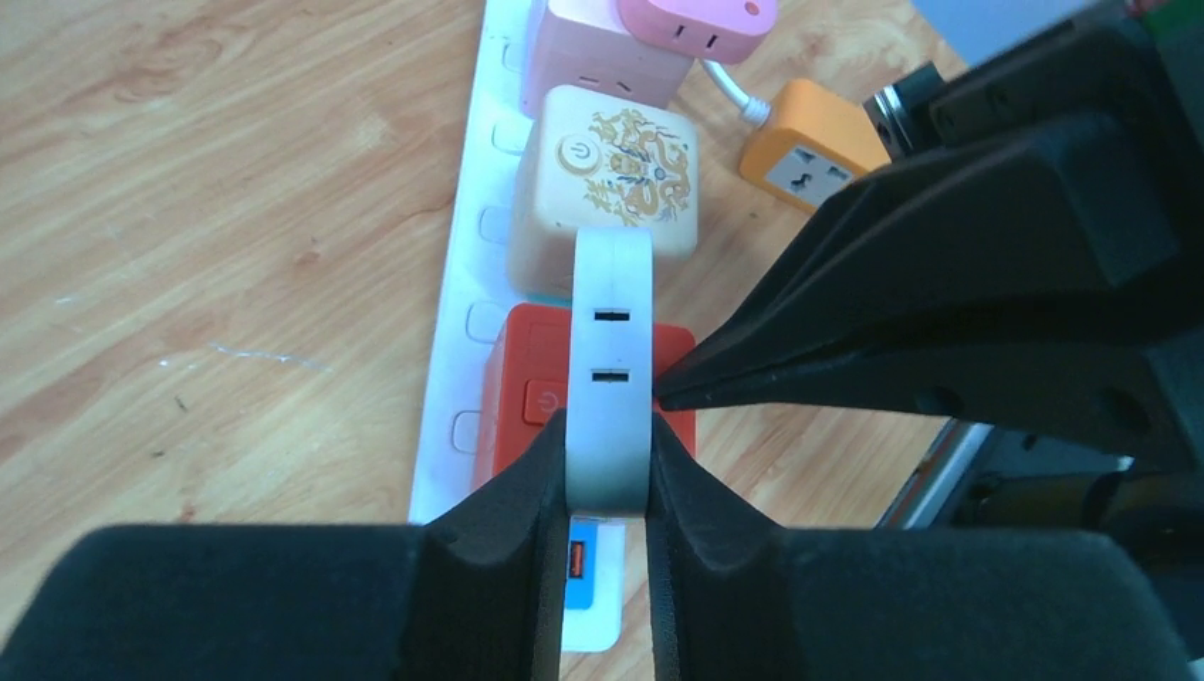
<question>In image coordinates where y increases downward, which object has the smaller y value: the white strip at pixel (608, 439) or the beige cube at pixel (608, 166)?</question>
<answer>the beige cube</answer>
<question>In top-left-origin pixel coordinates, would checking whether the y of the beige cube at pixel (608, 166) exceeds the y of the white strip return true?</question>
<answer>no</answer>
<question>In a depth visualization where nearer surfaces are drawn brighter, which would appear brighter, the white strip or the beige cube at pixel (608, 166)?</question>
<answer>the white strip</answer>
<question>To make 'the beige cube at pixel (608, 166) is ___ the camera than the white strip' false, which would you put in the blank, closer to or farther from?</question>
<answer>closer to</answer>
